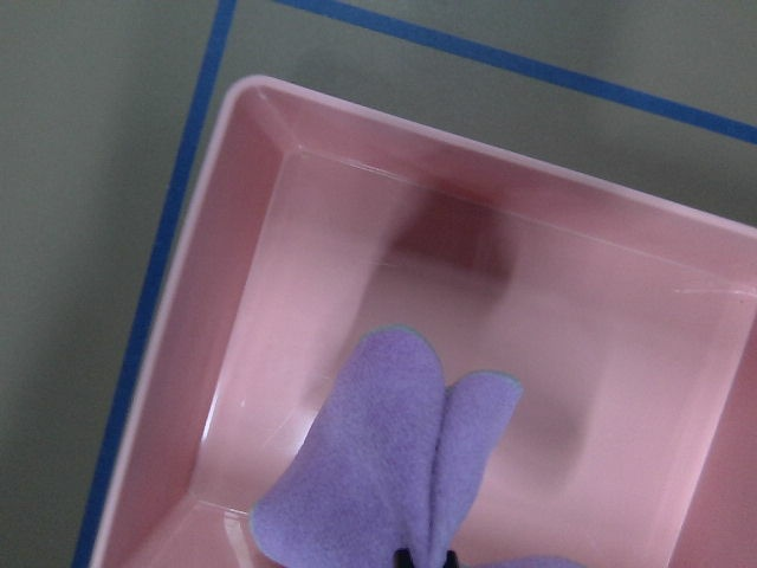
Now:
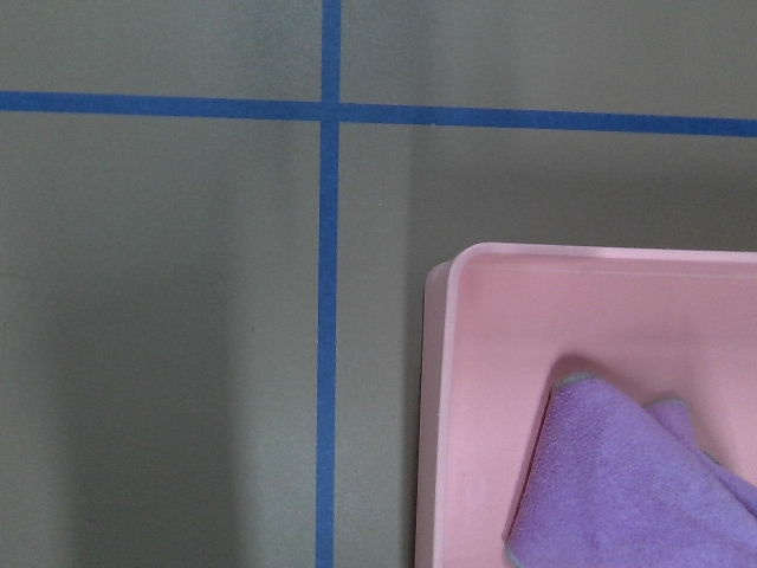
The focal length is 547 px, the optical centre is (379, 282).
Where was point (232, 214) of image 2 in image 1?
[117, 50]
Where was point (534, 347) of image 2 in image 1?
[365, 245]
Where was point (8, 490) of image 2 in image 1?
out of view
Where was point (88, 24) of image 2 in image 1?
out of view
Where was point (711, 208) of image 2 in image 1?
[569, 160]
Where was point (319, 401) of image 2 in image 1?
[156, 242]
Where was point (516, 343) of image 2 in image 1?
[349, 237]
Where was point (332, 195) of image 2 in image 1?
[212, 56]
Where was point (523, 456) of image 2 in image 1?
[331, 344]
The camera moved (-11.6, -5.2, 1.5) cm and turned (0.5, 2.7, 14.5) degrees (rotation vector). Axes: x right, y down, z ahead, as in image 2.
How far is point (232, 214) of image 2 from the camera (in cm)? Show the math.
Same point in image 1: (117, 50)
Lens distortion: small
Without the rotation = (117, 50) rotated by (-0.5, -2.7, -14.5) degrees = (35, 127)
Shift in x = 35 - 232 = -197 px
Pixels from centre = 35 - 379 = -344 px
Depth = (focal length × move right - pixels from centre × move ahead) / shift = (547 × (-11.6) - (-344) × 1.5) / (-197) = (-6345.2 - (-516)) / (-197) = -5829.2 / (-197) = 29.6 cm
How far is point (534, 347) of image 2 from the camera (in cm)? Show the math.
Same point in image 1: (365, 245)
Lens distortion: small
Without the rotation = (365, 245) rotated by (-0.5, -2.7, -14.5) degrees = (331, 258)
Shift in x = 331 - 534 = -203 px
Pixels from centre = 331 - 379 = -48 px
Depth = (focal length × move right - pixels from centre × move ahead) / shift = (547 × (-11.6) - (-48) × 1.5) / (-203) = (-6345.2 - (-72)) / (-203) = -6273.2 / (-203) = 30.9 cm
